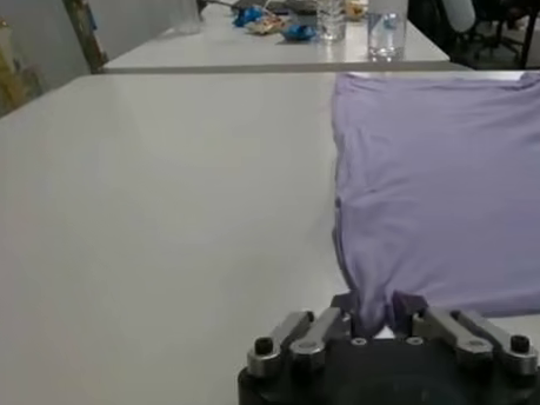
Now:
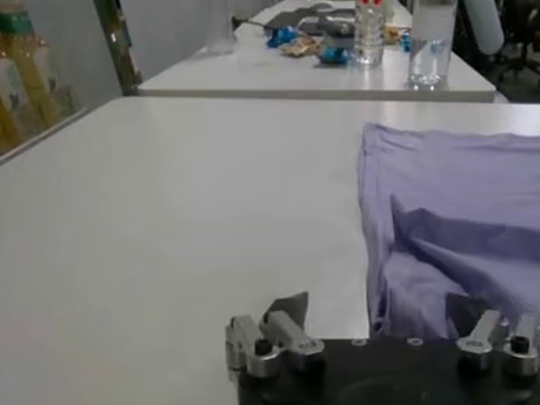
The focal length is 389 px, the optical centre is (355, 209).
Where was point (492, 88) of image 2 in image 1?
[446, 58]
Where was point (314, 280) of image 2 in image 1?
[264, 219]
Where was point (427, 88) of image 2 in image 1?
[385, 60]
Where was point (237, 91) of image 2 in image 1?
[202, 67]
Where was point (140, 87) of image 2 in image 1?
[107, 66]
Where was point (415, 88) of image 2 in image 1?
[374, 60]
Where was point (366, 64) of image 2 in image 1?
[329, 39]
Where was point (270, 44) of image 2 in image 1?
[236, 23]
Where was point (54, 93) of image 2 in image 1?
[20, 74]
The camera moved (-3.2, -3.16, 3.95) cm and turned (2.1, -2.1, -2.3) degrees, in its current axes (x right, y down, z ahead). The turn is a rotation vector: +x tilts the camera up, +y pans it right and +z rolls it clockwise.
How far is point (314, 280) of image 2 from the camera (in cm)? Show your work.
Same point in image 1: (264, 219)
Lens distortion: small
Without the rotation = (264, 219) rotated by (-2.1, 2.1, 2.3) degrees = (278, 230)
Disparity in y = 230 - 280 = -50 px
Pixels from centre = 230 - 209 = 21 px
Depth = (focal length * move down - pixels from centre * move ahead) / disparity = (389 * (-3.16) - 21 * 3.95) / (-50) = (-1229.24 - 82.95) / (-50) = -1312.19 / (-50) = 26.2 cm
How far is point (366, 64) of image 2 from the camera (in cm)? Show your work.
Same point in image 1: (329, 39)
Lens distortion: small
Without the rotation = (329, 39) rotated by (-2.1, 2.1, 2.3) degrees = (350, 55)
Disparity in x = 350 - 366 = -16 px
Pixels from centre = 350 - 355 = -5 px
Depth = (focal length * move right - pixels from centre * move ahead) / disparity = (389 * (-3.2) - (-5) * 3.95) / (-16) = (-1244.8 - (-19.75)) / (-16) = -1225.05 / (-16) = 76.6 cm
